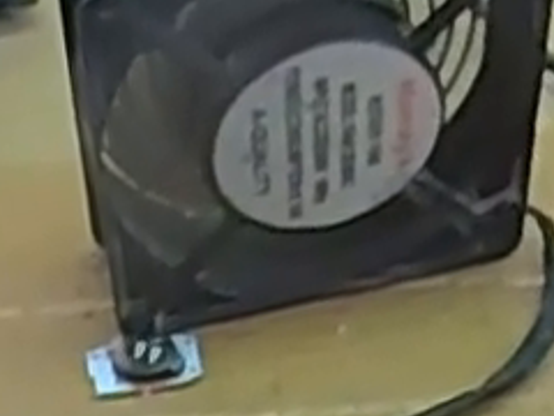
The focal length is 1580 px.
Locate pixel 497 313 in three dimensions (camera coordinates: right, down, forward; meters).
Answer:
(0.061, 0.029, 0.435)

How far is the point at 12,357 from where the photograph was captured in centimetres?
43.4

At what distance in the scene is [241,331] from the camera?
438mm

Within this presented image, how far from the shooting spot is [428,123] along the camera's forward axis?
41.1 centimetres

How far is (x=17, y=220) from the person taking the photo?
1.543 ft

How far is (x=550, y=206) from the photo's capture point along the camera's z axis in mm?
458

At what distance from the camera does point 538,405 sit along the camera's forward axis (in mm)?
417

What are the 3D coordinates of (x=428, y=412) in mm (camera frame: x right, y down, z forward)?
(39, 53, 410)

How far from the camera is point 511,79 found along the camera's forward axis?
0.416 m

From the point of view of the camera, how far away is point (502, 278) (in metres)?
0.446

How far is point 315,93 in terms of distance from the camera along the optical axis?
392 millimetres

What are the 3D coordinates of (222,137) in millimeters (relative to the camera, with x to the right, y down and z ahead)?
(-14, -18, 394)
